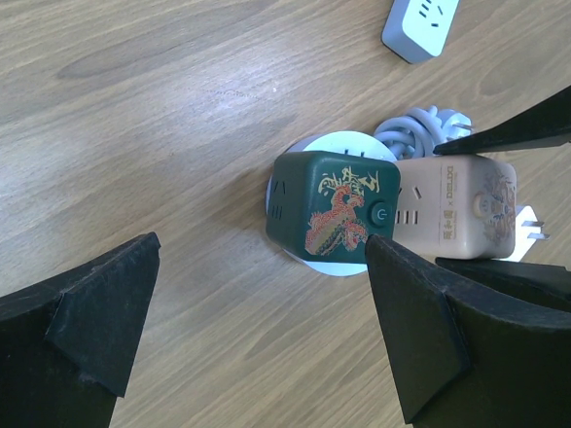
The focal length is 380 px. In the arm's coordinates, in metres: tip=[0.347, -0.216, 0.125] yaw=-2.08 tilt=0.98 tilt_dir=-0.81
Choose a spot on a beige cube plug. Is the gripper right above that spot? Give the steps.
Beige cube plug: at (456, 201)
Spot straight below the gripper: (200, 229)
Offset right in the picture ≈ 0.109 m
Offset up in the picture ≈ 0.016 m
Picture right, in the arm's axes = (cos(yaw), sin(yaw)) = (cos(-2.08), sin(-2.08)) = (-0.487, -0.873)
Picture up, in the arm's axes = (-sin(yaw), cos(yaw)) = (0.873, -0.487)
Move = offset right * picture right + offset up * picture up = 0.109 * (-0.487, -0.873) + 0.016 * (0.873, -0.487) = (-0.039, -0.103) m
New position = tip + move = (0.347, -0.216) + (-0.039, -0.103) = (0.308, -0.319) m
Distance to move = sqrt((-0.039)^2 + (-0.103)^2) = 0.110 m
Lined up (within 0.02 m)? 0.110 >= 0.02, so no
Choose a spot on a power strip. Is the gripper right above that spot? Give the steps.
Power strip: at (424, 7)
Spot straight below the gripper: (200, 229)
Offset right in the picture ≈ 0.166 m
Offset up in the picture ≈ 0.168 m
Picture right, in the arm's axes = (cos(yaw), sin(yaw)) = (cos(-2.08), sin(-2.08)) = (-0.487, -0.873)
Picture up, in the arm's axes = (-sin(yaw), cos(yaw)) = (0.873, -0.487)
Move = offset right * picture right + offset up * picture up = 0.166 * (-0.487, -0.873) + 0.168 * (0.873, -0.487) = (0.066, -0.227) m
New position = tip + move = (0.347, -0.216) + (0.066, -0.227) = (0.413, -0.443) m
Distance to move = sqrt(0.066^2 + (-0.227)^2) = 0.236 m
Lined up (within 0.02 m)? 0.236 >= 0.02, so no
